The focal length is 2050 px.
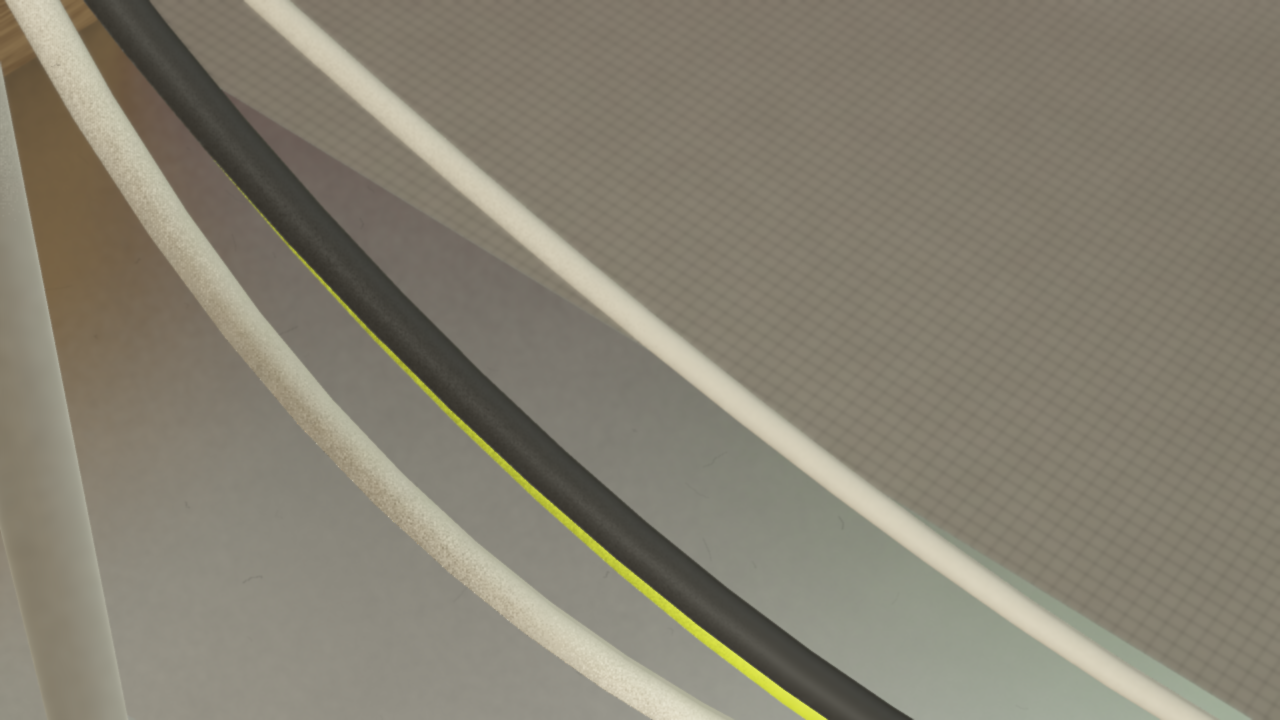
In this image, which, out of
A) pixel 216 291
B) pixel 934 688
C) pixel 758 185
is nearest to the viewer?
pixel 216 291

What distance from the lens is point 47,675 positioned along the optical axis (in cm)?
47.0

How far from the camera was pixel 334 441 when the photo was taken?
0.364 metres

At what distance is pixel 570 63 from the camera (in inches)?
81.60

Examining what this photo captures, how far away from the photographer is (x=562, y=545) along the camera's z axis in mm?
667

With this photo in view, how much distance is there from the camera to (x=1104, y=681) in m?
0.310

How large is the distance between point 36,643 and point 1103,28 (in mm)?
1875

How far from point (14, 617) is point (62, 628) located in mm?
190

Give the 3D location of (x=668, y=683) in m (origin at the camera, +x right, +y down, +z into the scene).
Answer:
(0.005, 0.059, 0.374)

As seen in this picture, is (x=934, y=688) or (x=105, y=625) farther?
(x=934, y=688)

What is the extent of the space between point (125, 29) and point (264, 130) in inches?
19.01

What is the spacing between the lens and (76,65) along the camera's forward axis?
0.331m

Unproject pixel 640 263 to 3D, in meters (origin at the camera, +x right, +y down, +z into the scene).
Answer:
(0.000, -0.089, 1.886)

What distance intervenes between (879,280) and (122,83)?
117.0 centimetres

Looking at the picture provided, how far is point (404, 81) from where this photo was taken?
2.034 m

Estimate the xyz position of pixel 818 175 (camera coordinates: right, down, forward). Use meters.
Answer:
(0.173, -0.178, 1.986)

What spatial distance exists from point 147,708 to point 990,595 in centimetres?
37.0

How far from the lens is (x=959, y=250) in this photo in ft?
6.331

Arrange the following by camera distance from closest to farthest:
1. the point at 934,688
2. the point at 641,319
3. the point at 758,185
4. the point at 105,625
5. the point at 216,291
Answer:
the point at 641,319 → the point at 216,291 → the point at 105,625 → the point at 934,688 → the point at 758,185

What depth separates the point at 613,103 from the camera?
2.036 meters

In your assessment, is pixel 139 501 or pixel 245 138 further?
pixel 139 501

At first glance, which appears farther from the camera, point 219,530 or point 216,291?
point 219,530

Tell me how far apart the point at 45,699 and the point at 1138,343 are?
1508mm
